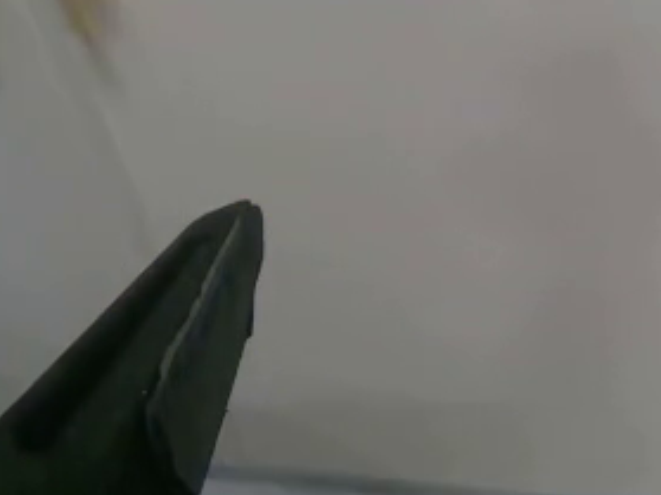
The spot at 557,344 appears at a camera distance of 52.7 cm.
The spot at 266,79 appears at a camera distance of 45.6 cm.
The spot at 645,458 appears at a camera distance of 58.7 cm.
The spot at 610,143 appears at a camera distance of 41.2 cm.
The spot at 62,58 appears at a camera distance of 49.2 cm.
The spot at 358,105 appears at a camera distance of 44.8 cm.
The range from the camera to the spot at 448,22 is 39.6 cm.
